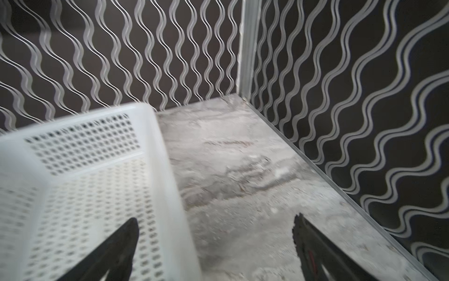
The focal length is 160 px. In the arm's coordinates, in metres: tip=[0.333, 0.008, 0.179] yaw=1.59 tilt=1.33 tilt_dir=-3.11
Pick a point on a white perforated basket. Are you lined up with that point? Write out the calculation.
White perforated basket: at (86, 174)
Going straight down, the gripper lands: below the picture
Gap right in the picture ≈ -0.269 m
Gap up in the picture ≈ 0.160 m
Picture right, in the arm's axes = (cos(yaw), sin(yaw)) = (cos(1.59), sin(1.59)) = (-0.019, 1.000)
Picture up, in the arm's axes = (-sin(yaw), cos(yaw)) = (-1.000, -0.019)
Move = gap right × picture right + gap up × picture up = -0.269 × (-0.019, 1.000) + 0.160 × (-1.000, -0.019) = (-0.155, -0.272) m
New position = tip + move = (0.333, 0.008) + (-0.155, -0.272) = (0.178, -0.264) m
Distance to move = √((-0.155)² + (-0.272)²) = 0.313 m
Lined up (within 0.02 m)? 0.313 ≥ 0.02, so no
